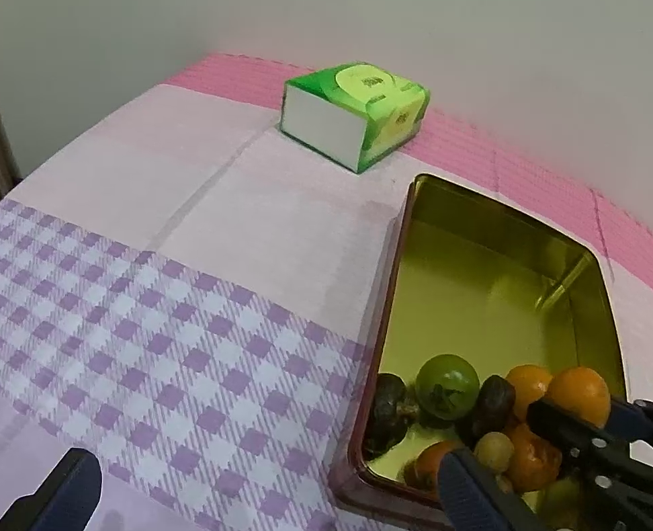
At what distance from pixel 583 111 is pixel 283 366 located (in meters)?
0.50

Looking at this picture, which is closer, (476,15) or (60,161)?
(60,161)

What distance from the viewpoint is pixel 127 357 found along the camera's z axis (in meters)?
0.22

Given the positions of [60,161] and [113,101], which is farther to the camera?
[113,101]

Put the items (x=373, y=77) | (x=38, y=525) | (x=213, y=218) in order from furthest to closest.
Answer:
(x=373, y=77) → (x=213, y=218) → (x=38, y=525)

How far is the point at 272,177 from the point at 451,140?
248 mm

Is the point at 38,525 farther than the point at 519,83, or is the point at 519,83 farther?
the point at 519,83

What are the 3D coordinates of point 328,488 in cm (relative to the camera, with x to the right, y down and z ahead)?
(0.3, 11.4, 19.2)

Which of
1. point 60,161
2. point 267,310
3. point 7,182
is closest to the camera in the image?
point 267,310

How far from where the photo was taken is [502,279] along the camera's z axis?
326 millimetres

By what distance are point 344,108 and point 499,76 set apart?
259 millimetres

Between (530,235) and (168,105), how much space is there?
1.275 feet

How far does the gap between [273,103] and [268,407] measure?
1.172 ft

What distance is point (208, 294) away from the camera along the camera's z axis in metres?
0.26

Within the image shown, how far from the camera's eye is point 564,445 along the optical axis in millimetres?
154

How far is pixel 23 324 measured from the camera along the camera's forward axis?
21.5cm

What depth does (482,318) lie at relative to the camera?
0.29 meters

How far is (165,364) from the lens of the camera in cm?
21.7

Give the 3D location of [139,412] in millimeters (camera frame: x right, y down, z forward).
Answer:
(-100, 77, 196)

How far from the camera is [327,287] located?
0.923 feet

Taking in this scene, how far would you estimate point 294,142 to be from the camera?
39.9cm

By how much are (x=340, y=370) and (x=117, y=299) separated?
0.486 feet

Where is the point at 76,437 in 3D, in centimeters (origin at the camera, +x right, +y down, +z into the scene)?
(-13.3, 8.9, 17.8)
